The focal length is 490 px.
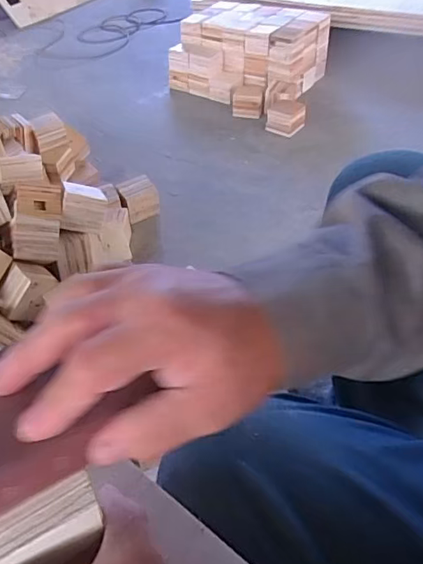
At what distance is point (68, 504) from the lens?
0.27m

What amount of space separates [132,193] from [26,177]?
332 millimetres

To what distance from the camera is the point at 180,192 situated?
1.42m

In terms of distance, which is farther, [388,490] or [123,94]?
[123,94]

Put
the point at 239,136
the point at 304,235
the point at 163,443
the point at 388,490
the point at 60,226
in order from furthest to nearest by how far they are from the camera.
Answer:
the point at 239,136 → the point at 304,235 → the point at 60,226 → the point at 388,490 → the point at 163,443

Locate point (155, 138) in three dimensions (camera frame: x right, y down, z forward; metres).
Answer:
(-0.190, -0.493, 1.613)

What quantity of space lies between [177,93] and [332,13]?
2.130 feet

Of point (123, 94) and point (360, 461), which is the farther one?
point (123, 94)

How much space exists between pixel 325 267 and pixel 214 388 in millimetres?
90

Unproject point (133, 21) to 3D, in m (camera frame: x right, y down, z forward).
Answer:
(-0.421, -1.431, 2.482)

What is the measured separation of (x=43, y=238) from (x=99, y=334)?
0.76 m

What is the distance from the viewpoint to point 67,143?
1357 mm

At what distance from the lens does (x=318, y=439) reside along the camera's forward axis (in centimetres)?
43.3

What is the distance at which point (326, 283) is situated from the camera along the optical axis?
11.04 inches

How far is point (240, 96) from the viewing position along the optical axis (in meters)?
1.67

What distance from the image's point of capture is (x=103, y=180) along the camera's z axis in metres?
1.43

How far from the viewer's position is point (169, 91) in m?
1.84

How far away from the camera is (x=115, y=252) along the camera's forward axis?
111.4 centimetres

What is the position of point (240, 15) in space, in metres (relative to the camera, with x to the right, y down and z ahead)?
(0.112, -1.002, 1.748)

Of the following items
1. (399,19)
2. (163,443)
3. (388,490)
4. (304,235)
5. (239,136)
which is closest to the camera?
(163,443)

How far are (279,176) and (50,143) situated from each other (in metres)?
0.67

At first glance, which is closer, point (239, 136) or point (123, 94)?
point (239, 136)

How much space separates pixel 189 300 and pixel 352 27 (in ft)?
6.31
